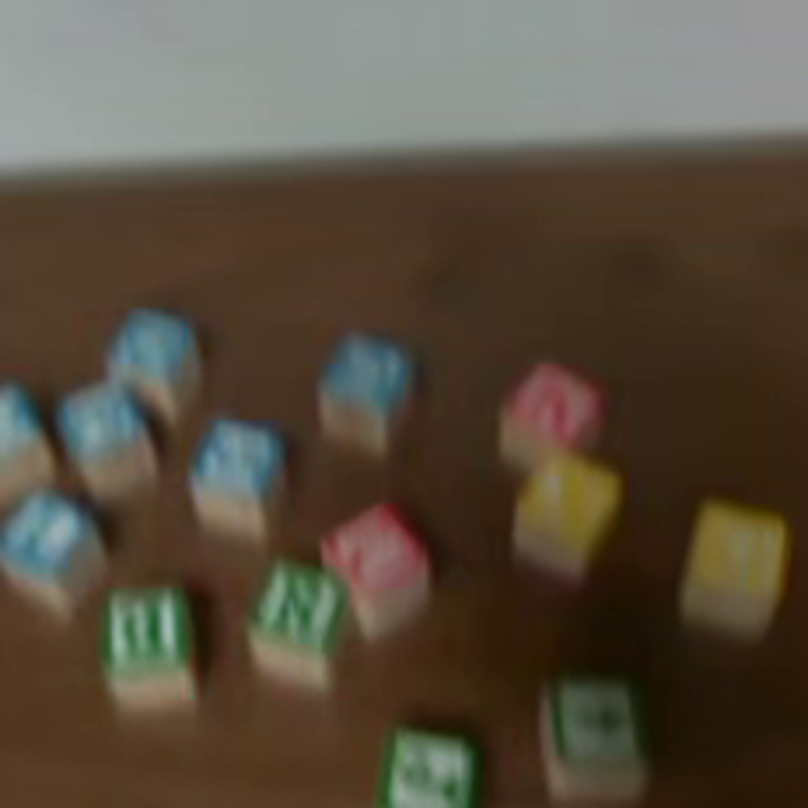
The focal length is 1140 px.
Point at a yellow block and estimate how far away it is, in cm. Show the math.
Pixel: (568, 501)
Endpoints: (552, 544), (586, 459)
Size in the image = √((586 - 552)² + (544 - 459)²) = 92 px
Physical size ≈ 3.6 cm
Depth = focal length · physical size / size in the image = 1140 · 3.6 / 92 = 44.6 cm
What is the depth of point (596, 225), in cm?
55.2
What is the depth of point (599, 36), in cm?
53.6
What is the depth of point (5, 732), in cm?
42.9
